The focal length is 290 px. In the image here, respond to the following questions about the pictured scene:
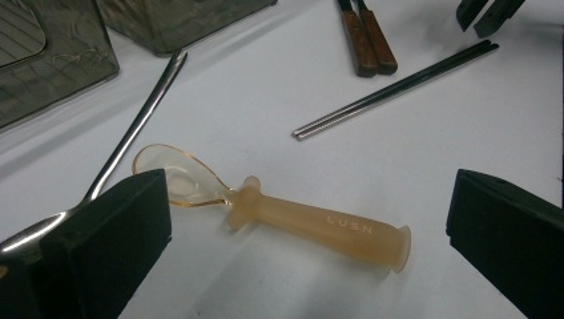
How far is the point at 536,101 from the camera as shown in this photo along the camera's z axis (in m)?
0.23

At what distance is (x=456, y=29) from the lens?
301mm

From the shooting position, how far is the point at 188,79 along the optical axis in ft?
0.66

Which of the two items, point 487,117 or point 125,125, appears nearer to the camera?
point 125,125

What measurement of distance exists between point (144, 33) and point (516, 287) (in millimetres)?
239

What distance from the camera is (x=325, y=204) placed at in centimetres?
15.1

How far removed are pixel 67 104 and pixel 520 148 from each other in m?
0.30

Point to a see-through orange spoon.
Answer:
[278, 210]

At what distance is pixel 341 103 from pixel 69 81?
0.568ft

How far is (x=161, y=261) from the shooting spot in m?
0.12

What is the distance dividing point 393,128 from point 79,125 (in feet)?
0.64

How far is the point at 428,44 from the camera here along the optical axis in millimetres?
274

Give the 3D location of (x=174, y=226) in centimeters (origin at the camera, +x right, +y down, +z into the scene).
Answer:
(-5.0, 3.1, 13.4)

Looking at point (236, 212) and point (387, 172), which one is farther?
point (387, 172)

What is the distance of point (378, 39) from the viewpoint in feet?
0.81

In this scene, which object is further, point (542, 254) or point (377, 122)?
point (377, 122)

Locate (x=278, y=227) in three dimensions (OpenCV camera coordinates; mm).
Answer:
(-2, 33, 140)

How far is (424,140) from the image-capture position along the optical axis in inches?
7.50
